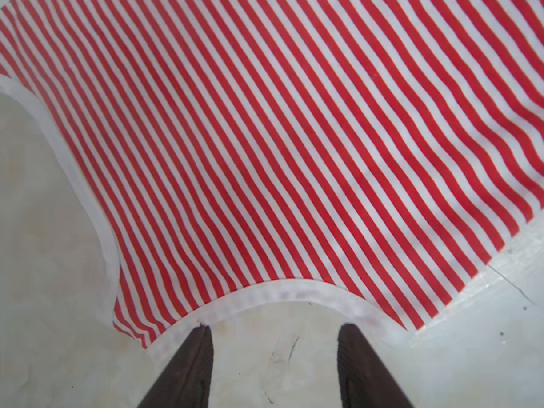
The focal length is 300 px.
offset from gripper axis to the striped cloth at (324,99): Right 1.4 in, up 1.8 in.
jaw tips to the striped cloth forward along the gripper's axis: 4.8 in.
